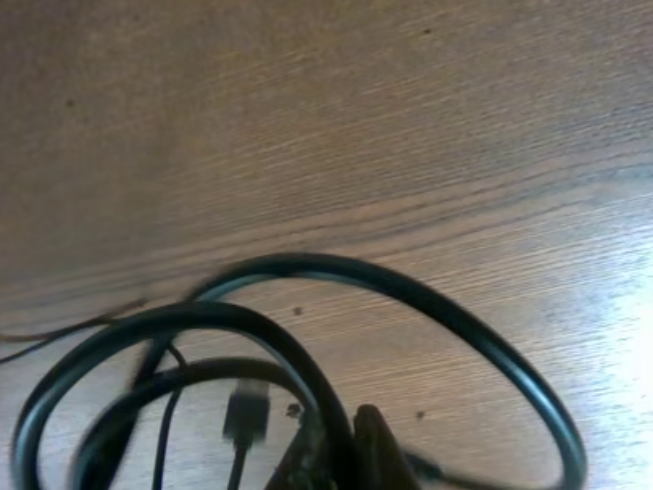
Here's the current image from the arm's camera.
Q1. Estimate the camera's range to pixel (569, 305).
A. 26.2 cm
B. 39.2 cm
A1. A

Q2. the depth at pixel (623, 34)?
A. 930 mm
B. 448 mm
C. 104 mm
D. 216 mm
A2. D

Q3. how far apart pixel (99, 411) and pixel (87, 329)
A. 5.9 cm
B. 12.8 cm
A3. A

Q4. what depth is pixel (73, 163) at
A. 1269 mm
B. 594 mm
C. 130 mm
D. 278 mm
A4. D

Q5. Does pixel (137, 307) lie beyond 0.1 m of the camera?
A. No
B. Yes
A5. B

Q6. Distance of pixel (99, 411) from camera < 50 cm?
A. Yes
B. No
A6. A

